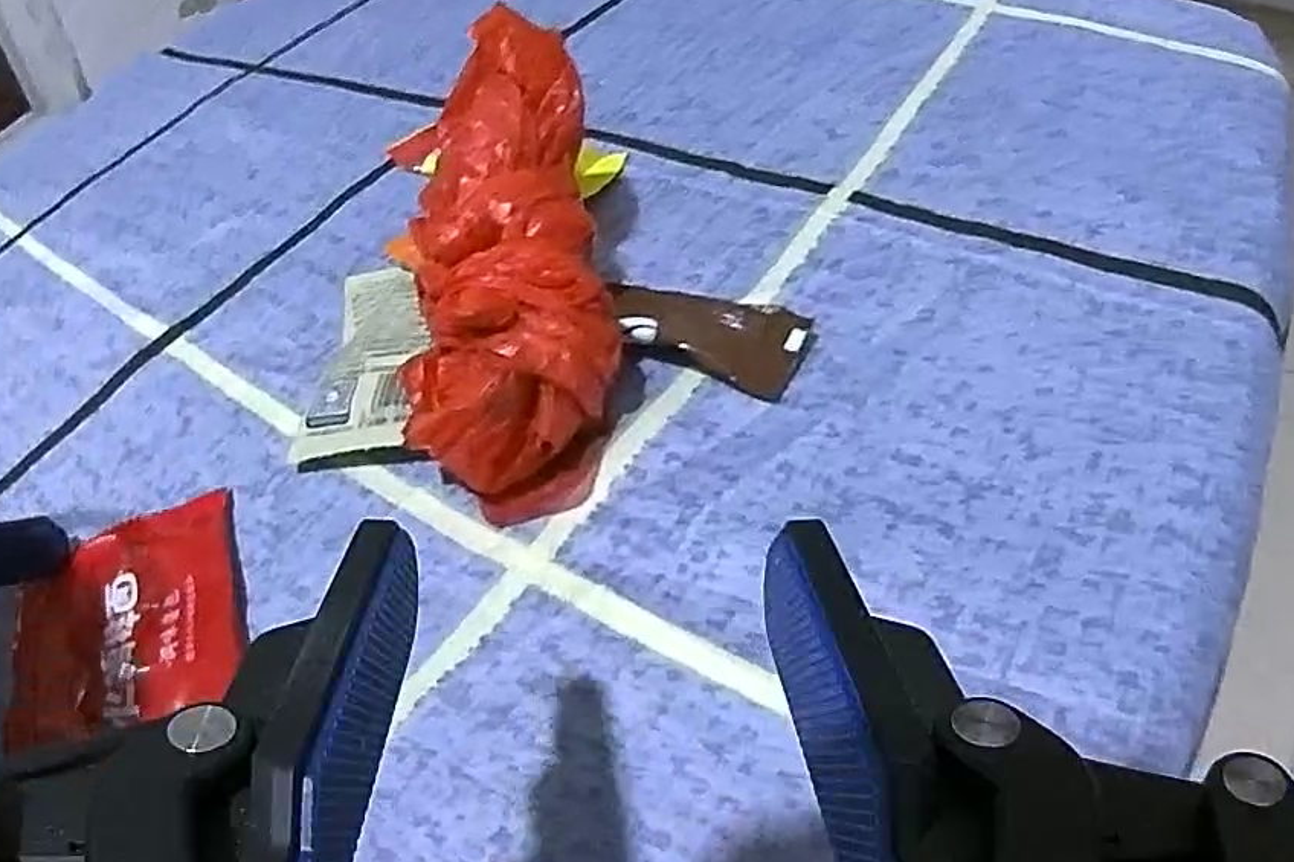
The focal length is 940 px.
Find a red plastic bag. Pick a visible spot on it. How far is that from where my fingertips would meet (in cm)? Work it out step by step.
Where the fingertips would meet: at (592, 573), depth ≈ 12.9 cm
Red plastic bag: at (508, 380), depth ≈ 20.8 cm
Forward = object depth - fingertip depth = 20.8 - 12.9 = 7.9 cm
Right of the fingertips ≈ -1.8 cm
Down from the fingertips ≈ -2.2 cm
Distance = √(forward² + right² + down²) = √(7.9² + (-1.8)² + (-2.2)²) = 8.4 cm
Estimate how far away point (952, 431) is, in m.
0.209
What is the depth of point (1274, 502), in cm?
58.0
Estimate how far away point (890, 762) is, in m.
0.071
